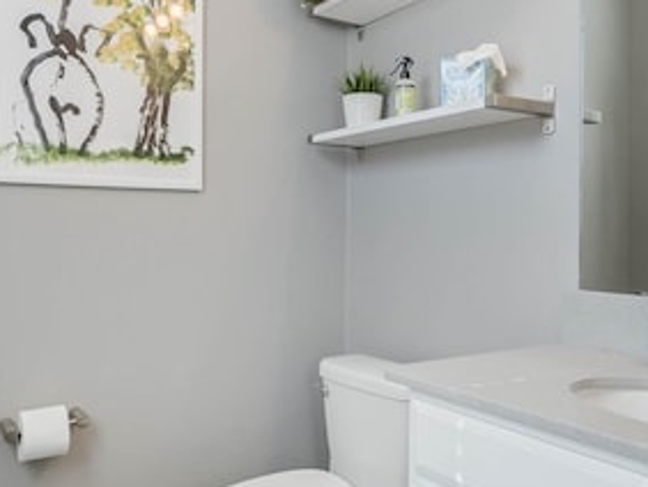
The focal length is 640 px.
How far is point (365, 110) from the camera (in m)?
1.972
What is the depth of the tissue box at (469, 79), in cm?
161.0
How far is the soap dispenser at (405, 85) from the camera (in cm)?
191.0
